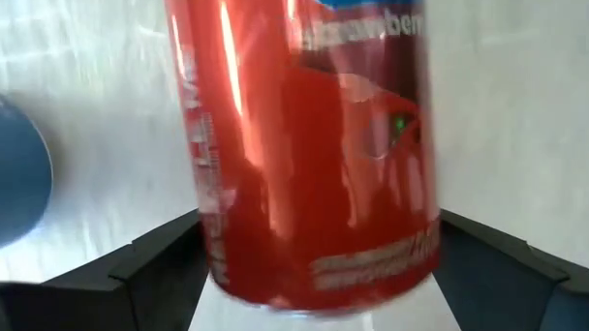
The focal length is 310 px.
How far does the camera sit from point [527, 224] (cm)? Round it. 13 cm
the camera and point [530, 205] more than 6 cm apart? Yes
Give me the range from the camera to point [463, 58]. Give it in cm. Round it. 12 cm
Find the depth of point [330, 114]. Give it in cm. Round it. 6 cm
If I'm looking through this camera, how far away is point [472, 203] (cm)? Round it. 13 cm
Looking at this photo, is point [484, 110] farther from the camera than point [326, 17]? Yes
